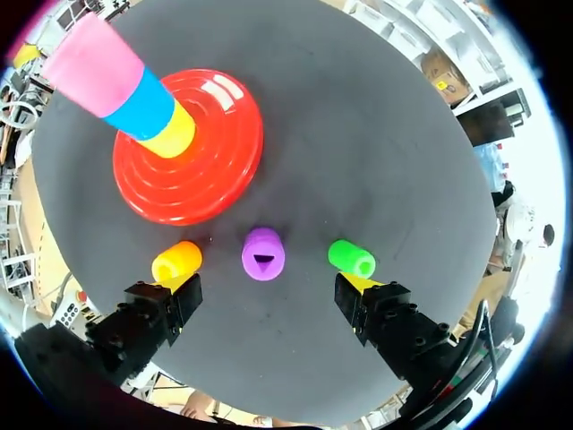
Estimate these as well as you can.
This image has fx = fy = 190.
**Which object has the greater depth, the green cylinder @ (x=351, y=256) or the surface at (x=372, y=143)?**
That's the surface at (x=372, y=143).

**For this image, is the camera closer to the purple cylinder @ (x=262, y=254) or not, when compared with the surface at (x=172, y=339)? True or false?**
False

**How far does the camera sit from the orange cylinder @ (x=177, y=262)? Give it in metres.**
Maybe 0.133 metres.

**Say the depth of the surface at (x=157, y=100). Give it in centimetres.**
8.6 centimetres.

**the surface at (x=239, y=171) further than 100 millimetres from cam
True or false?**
True

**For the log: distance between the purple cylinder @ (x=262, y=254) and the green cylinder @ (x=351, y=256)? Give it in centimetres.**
Just about 7.5 centimetres.

